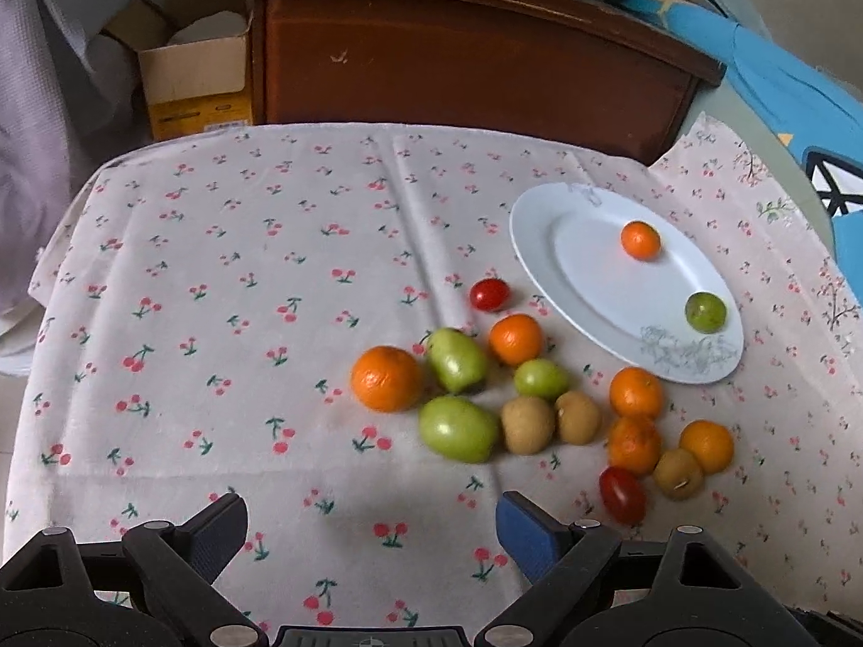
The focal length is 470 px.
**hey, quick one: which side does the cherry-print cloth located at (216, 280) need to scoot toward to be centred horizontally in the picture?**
right

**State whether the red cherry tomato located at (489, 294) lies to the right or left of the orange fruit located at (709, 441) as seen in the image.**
left

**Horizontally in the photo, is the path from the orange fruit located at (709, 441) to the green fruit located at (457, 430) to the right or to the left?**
left

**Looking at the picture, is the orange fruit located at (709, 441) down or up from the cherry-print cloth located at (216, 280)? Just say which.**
down

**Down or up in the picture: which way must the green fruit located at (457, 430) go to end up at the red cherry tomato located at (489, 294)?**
up

